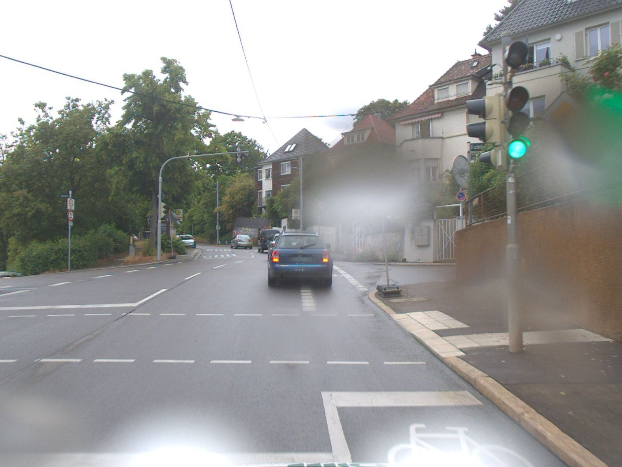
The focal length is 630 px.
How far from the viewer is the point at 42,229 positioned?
1551 inches

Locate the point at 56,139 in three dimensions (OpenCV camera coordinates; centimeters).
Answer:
(-1505, -527, 3700)

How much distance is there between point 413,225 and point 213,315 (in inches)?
812

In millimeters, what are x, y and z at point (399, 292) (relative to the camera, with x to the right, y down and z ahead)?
(1988, 1244, 14053)

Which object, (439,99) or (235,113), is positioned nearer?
(235,113)

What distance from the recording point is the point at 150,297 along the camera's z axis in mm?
13969

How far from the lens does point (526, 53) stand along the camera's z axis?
292 inches

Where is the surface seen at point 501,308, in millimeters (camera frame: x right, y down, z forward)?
(3344, 1243, 11047)

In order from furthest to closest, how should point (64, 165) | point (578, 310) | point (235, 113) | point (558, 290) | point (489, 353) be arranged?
point (64, 165) > point (235, 113) > point (558, 290) > point (578, 310) > point (489, 353)

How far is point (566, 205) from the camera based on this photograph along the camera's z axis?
31.1ft

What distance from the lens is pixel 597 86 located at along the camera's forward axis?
820cm

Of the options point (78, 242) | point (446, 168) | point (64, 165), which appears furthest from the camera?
point (446, 168)

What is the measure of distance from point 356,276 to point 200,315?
349 inches

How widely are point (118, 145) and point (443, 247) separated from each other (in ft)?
64.6

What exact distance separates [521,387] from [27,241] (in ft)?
132

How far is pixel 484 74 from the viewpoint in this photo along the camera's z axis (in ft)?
25.2

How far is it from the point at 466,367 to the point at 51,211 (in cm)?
3420

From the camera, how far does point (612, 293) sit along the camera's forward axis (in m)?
8.25

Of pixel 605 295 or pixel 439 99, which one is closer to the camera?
pixel 605 295

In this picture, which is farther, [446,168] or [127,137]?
[446,168]

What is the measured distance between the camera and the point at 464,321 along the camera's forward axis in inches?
388

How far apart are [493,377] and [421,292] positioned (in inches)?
312

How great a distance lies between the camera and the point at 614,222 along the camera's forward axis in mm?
8106
